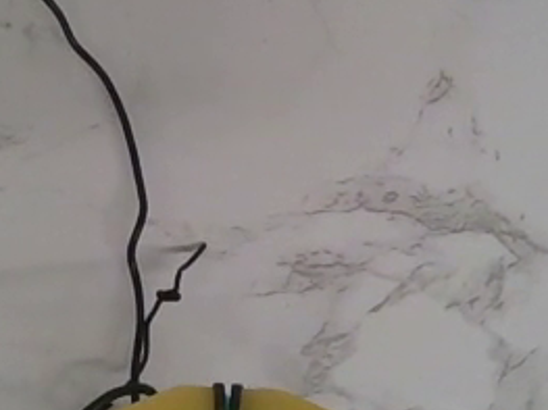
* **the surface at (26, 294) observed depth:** 0.27 m
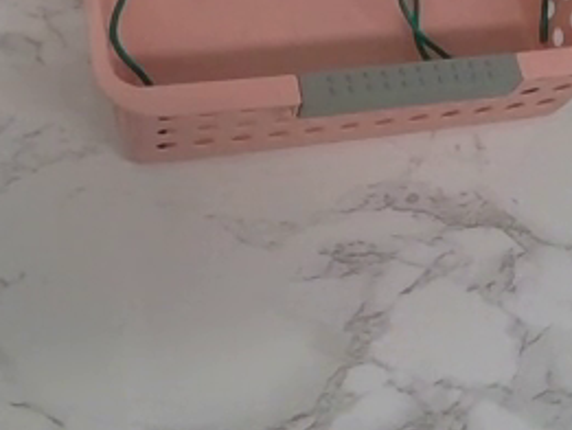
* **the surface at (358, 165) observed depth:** 0.36 m
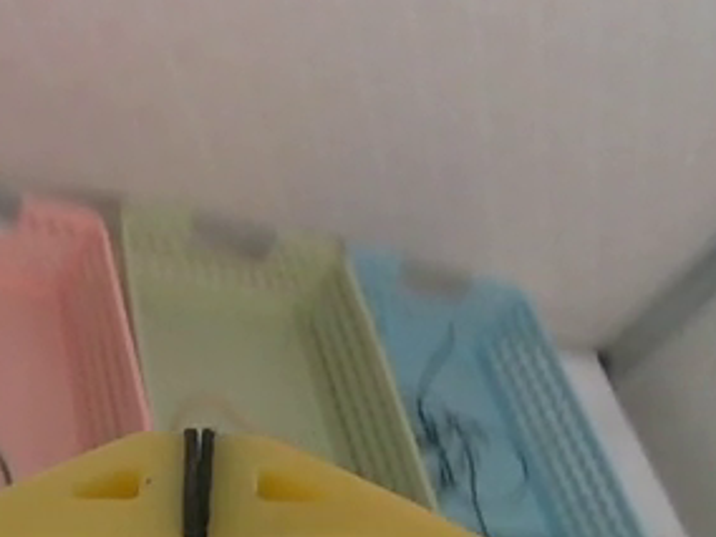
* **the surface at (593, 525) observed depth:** 0.86 m
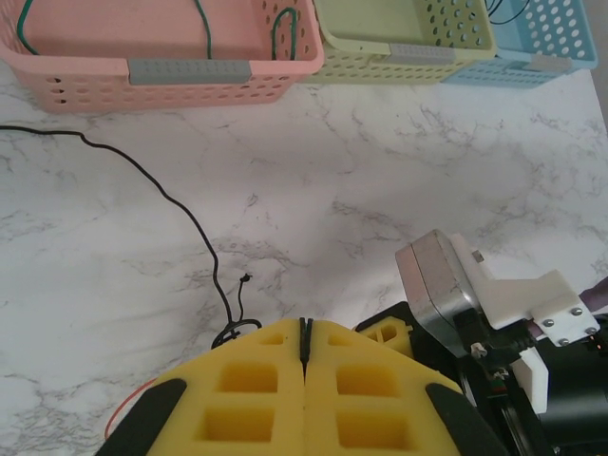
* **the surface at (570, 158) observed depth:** 0.56 m
